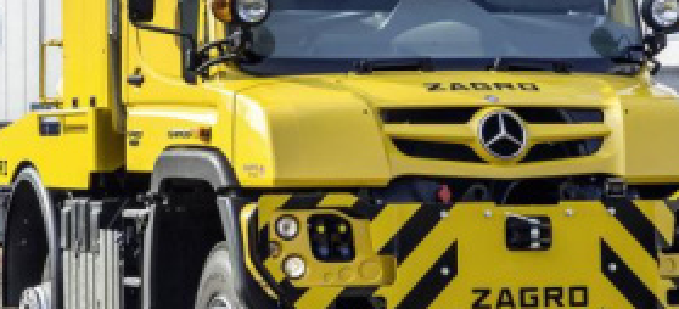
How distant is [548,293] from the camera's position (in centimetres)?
820

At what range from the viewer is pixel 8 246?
12.1 m

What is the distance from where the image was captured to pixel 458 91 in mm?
8353

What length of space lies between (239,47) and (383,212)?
1.07 m

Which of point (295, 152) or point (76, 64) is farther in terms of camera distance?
point (76, 64)

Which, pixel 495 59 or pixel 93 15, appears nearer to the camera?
pixel 495 59

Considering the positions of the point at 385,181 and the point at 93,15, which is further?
the point at 93,15

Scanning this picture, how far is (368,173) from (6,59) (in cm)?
6431

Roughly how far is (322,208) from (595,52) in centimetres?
166

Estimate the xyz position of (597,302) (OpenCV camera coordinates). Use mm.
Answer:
(1008, 580, 8283)

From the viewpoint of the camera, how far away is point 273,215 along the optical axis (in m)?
8.07

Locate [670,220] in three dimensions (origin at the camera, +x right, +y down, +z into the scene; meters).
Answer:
(1.32, 0.26, 8.45)

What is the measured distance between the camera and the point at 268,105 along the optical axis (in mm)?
8184

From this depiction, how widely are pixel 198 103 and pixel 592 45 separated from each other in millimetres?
1705

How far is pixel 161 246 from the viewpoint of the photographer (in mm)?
9419

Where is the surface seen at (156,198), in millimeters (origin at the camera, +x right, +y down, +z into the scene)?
(-791, 190, 9250)

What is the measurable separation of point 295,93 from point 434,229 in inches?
31.2

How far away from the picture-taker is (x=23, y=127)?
11.9 m

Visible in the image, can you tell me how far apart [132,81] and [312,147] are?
2004 mm

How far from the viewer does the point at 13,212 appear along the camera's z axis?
12027mm

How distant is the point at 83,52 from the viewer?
35.7 ft
